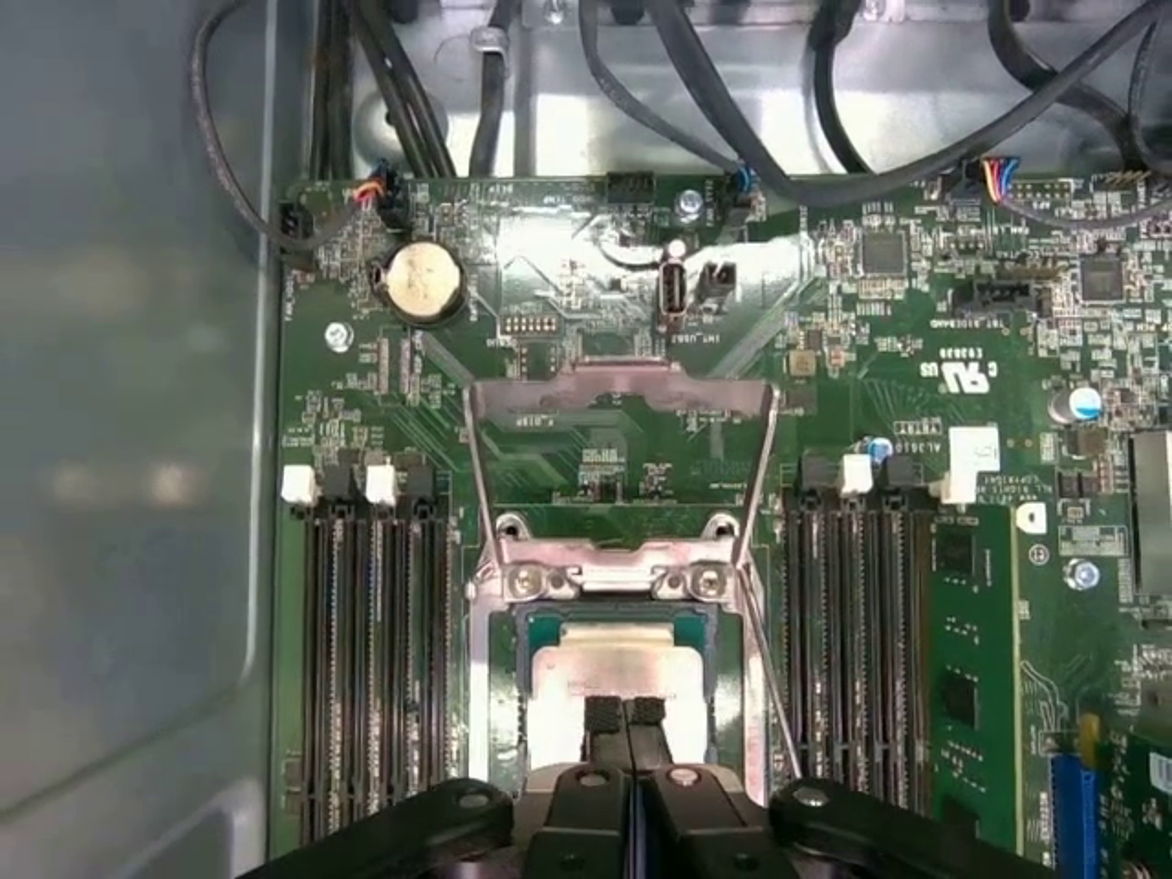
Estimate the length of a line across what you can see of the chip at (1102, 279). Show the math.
Real size ≈ 1.2 cm
Edge pixels: (1102, 255), (1102, 301)
Apparent size = 301 − 255 = 46 px
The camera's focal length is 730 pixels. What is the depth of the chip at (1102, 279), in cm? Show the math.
Depth = focal length × real size / apparent size = 730 × 1.2 / 46 = 19.0 cm
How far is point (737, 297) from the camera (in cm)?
19.4
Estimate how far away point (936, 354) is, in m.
0.191
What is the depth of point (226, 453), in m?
0.174
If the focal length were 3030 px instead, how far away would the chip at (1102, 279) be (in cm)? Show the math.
Depth = focal length × real size / apparent size = 3030 × 1.2 / 46 = 79.0 cm
